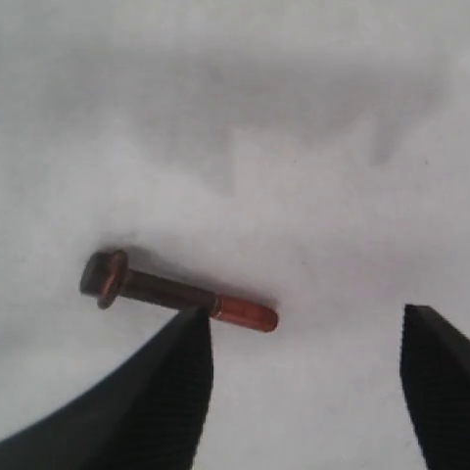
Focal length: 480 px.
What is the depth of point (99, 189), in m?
0.155
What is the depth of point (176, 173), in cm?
16.0
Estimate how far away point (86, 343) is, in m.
0.178
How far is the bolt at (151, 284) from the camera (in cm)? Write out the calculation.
Physical span ≈ 6.2 cm
Opposite edges: (82, 274), (252, 299)
Span in pixels = √((252 - 82)² + (299 - 274)²) = 172 px
Distance from the camera = focal length × physical span / span in pixels = 480 × 6.2 / 172 = 17.3 cm
